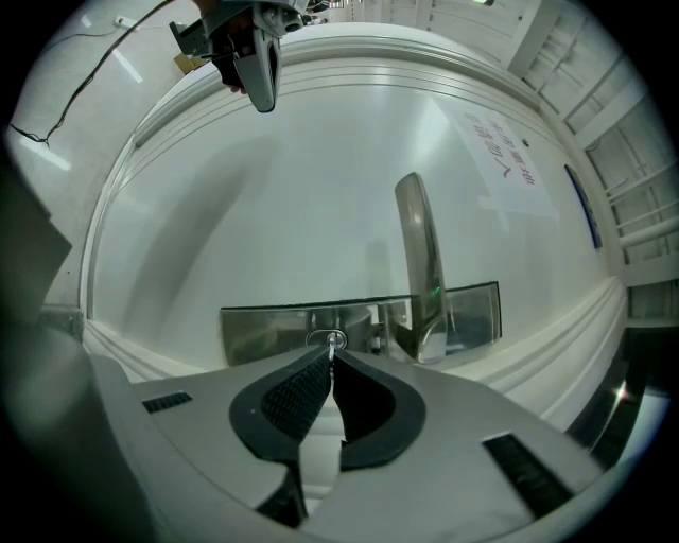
the surface at (452, 153) camera distance: 183 mm
lens-to-steel lock plate near (261, 331) distance: 151 mm
